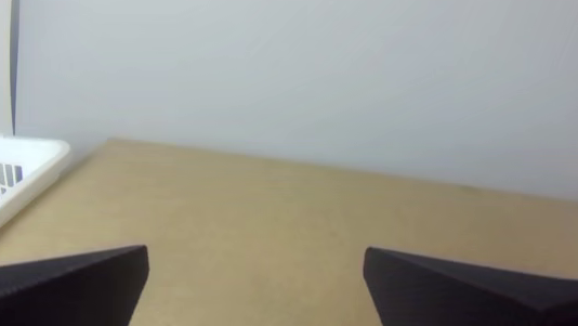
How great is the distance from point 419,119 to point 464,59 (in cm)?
16.6

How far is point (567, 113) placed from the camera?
0.74 m

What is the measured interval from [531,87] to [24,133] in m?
1.24

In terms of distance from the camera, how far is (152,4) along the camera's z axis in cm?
67.6

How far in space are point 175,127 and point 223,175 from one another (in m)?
0.37

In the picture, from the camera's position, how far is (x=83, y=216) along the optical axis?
0.32m

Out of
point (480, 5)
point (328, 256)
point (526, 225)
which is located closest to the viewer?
point (328, 256)

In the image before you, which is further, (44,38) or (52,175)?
(44,38)

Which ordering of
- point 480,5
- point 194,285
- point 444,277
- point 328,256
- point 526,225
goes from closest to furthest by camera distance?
point 444,277
point 194,285
point 328,256
point 526,225
point 480,5

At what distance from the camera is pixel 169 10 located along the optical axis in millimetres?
681

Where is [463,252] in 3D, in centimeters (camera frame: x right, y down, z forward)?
(19.0, 9.6, 36.5)

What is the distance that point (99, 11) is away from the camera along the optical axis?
0.68m

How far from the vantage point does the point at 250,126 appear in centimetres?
76.9

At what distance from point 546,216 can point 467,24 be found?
0.41 metres

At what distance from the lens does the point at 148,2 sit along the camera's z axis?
0.67 meters

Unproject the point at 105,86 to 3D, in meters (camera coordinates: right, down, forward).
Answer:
(-0.400, -0.170, 0.738)

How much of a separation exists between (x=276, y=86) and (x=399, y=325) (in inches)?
26.76

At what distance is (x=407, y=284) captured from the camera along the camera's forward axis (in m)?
0.09

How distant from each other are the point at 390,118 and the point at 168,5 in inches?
20.07

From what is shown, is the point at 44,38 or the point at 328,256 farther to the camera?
the point at 44,38

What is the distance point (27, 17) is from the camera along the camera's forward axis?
2.213 ft

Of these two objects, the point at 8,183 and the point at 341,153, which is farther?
the point at 341,153

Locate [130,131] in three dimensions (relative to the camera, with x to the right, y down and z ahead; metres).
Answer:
(-0.351, -0.070, 0.777)
